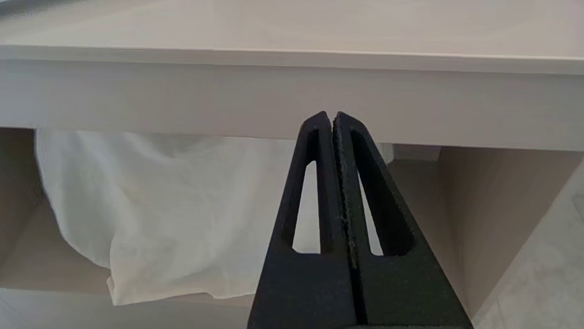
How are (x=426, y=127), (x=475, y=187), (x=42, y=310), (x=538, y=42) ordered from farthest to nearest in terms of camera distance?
1. (x=42, y=310)
2. (x=475, y=187)
3. (x=426, y=127)
4. (x=538, y=42)

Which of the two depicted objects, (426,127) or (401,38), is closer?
(401,38)

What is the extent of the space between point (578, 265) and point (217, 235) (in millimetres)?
1060

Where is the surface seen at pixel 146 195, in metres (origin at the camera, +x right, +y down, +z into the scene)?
(-0.218, 0.046, 0.627)

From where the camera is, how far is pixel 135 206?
64.4 cm

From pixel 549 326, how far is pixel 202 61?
1134 mm

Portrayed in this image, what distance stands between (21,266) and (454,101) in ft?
2.541

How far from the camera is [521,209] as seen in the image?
51.2 centimetres

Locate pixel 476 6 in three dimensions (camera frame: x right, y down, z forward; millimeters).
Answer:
(161, -138, 355)

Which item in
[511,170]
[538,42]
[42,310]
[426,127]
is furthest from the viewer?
[42,310]

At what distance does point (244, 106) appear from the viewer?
36.3 cm

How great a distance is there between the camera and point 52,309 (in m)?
0.769

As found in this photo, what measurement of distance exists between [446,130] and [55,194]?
568 mm

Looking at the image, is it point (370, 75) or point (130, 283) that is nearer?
point (370, 75)

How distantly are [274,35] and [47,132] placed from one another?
0.396 m

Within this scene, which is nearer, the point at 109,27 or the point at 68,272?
the point at 109,27

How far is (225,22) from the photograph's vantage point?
1.132 ft

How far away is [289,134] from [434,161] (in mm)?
584

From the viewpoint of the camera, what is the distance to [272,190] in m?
0.569

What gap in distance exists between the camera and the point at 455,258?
0.739m

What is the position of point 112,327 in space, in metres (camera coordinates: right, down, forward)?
(-0.348, 0.313, 0.813)

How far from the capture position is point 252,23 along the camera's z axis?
343 mm

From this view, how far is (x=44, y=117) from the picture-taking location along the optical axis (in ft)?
1.293
